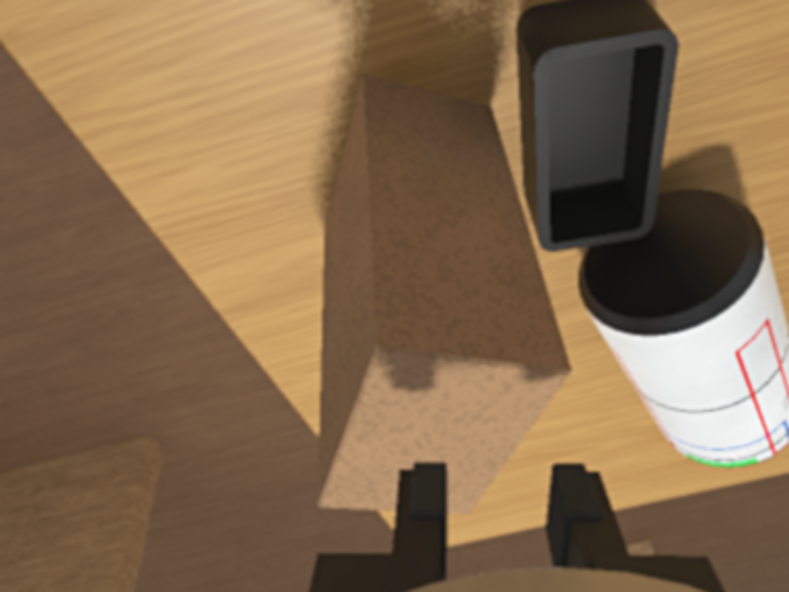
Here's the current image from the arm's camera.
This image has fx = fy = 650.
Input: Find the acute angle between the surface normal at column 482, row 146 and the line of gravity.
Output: 90 degrees
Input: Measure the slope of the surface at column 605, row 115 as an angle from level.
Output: 0 degrees
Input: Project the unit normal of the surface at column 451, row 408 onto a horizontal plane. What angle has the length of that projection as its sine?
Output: 0 degrees
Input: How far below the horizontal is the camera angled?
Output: 45 degrees
